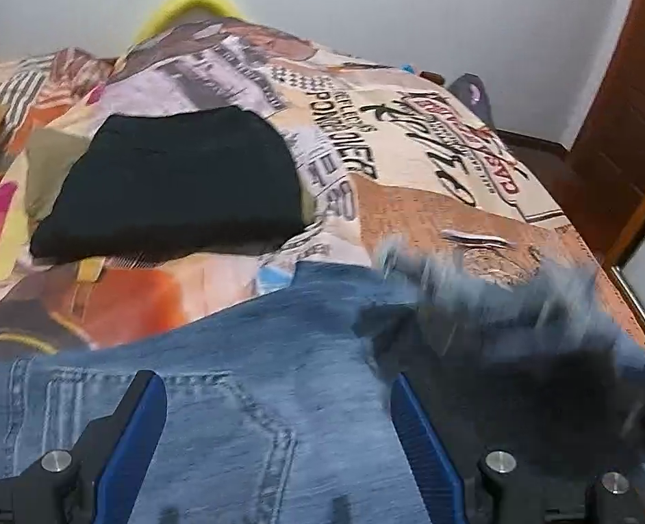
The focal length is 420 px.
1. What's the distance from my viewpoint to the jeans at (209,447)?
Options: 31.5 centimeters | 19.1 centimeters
19.1 centimeters
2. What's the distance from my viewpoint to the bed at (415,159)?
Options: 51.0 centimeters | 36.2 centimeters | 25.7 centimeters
51.0 centimeters
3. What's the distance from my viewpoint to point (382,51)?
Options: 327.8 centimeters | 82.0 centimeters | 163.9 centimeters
163.9 centimeters
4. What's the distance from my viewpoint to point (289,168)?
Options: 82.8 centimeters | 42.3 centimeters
42.3 centimeters
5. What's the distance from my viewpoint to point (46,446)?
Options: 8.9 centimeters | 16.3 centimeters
16.3 centimeters
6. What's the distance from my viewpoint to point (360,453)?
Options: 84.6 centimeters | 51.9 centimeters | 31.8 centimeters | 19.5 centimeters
19.5 centimeters
